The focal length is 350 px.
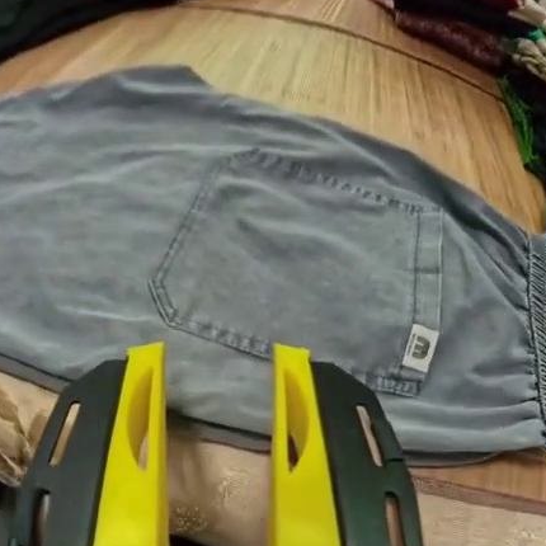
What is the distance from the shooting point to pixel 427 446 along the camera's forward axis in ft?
0.596

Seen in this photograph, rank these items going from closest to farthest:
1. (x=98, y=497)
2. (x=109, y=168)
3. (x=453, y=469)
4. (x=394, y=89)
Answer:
(x=98, y=497) < (x=453, y=469) < (x=109, y=168) < (x=394, y=89)

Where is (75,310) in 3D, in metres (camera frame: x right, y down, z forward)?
(-0.127, 0.019, 0.205)

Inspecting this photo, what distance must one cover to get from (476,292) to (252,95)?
0.313m

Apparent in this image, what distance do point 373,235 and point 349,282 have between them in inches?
2.07

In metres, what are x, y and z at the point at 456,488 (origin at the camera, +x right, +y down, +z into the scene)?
(0.127, 0.130, 0.187)

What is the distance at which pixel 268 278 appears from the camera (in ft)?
0.797

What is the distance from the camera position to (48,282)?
0.705ft

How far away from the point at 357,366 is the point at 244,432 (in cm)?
8.3

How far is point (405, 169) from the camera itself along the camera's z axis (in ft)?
1.029

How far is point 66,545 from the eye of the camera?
4.5 cm

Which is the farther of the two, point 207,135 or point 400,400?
point 207,135

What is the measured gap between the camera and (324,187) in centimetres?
29.6

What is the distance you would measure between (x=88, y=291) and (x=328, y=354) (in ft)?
0.535

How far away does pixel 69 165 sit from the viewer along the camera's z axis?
0.924 ft

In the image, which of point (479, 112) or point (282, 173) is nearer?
point (282, 173)

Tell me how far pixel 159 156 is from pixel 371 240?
18.5 cm

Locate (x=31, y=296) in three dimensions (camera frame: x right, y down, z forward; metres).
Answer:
(-0.165, 0.008, 0.207)

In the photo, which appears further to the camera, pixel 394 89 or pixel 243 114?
pixel 394 89

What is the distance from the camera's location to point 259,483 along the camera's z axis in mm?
174

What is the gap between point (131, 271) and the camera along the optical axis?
8.98 inches

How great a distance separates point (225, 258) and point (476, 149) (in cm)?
39.9

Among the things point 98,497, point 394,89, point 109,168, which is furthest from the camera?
point 394,89
